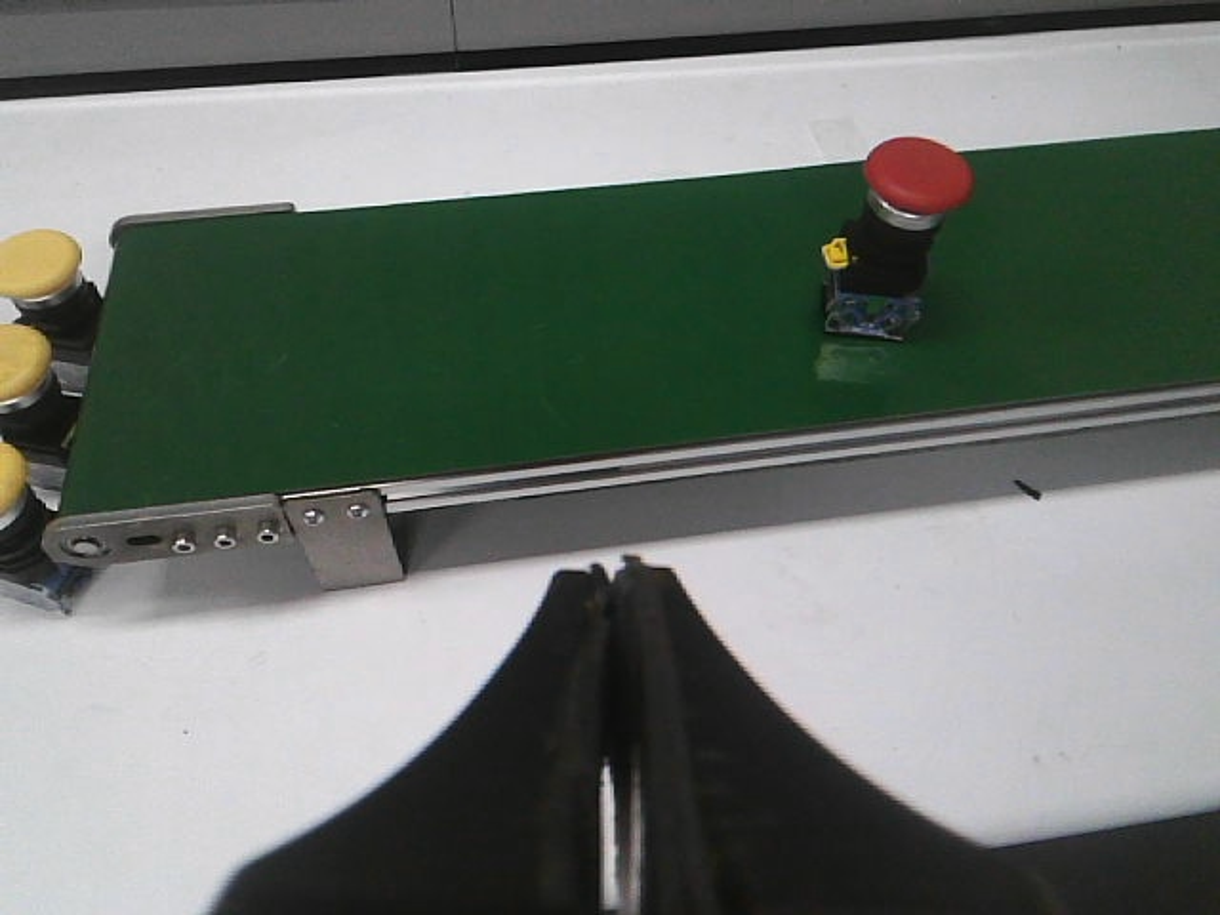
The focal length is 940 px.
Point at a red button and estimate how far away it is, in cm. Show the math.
Pixel: (925, 180)
Opposite edges: (866, 176), (973, 176)
Size in pixels = 973 - 866 = 107 px
Actual size ~ 3.8 cm
Distance = focal length * actual size / size in pixels = 940 * 3.8 / 107 = 33.4 cm
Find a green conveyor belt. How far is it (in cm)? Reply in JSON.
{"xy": [345, 347], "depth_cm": 37.6}
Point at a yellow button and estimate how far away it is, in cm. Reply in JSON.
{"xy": [40, 262], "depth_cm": 39.3}
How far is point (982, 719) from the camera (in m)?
0.365
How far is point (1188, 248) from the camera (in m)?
0.423
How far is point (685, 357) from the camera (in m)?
0.377
